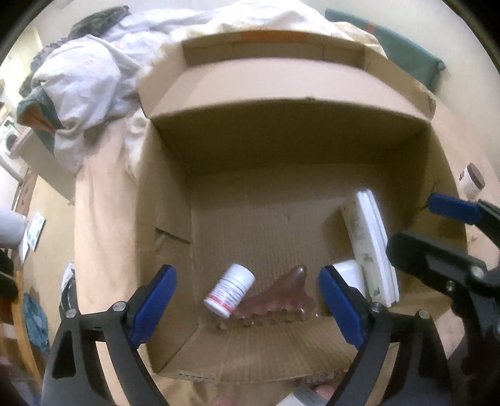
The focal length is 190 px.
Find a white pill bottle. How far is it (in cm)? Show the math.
Pixel: (229, 290)
Endpoints: (217, 281), (242, 299)
Size in the image = √((242 − 217)² + (299 − 281)²) = 31 px
Real size ≈ 2.6 cm
Depth = focal length × real size ÷ size in the image = 190 × 2.6 ÷ 31 = 15.9 cm
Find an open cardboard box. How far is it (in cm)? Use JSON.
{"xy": [281, 137], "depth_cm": 16.4}
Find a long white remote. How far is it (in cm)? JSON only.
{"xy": [370, 244], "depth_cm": 15.6}
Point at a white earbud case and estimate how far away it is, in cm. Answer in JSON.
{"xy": [350, 274], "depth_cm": 16.7}
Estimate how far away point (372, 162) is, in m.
0.211
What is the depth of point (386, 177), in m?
0.211
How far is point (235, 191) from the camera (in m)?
0.213
